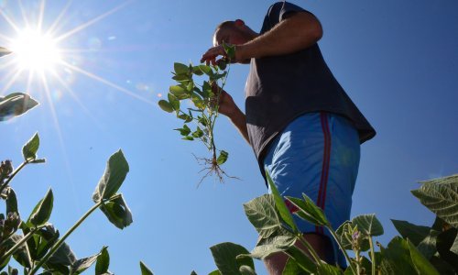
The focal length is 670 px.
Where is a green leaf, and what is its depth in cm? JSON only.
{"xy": [281, 204], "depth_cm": 106.5}
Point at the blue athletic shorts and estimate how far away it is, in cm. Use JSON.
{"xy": [317, 167], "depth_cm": 189.3}
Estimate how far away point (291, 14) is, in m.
2.248
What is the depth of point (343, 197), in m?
1.886
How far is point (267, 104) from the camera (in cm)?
217.5
